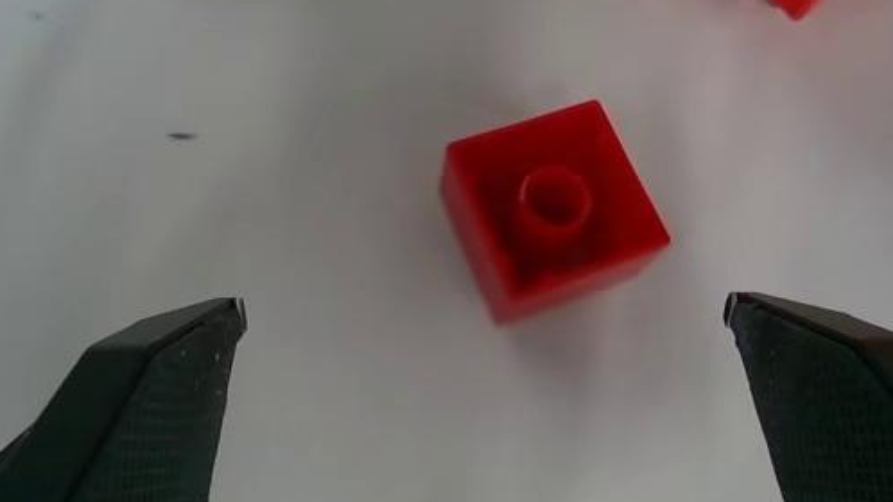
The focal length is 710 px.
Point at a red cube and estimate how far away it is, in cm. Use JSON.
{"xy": [556, 221], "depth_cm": 13.6}
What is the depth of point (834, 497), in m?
0.076
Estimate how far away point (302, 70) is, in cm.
15.6
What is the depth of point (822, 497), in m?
0.078
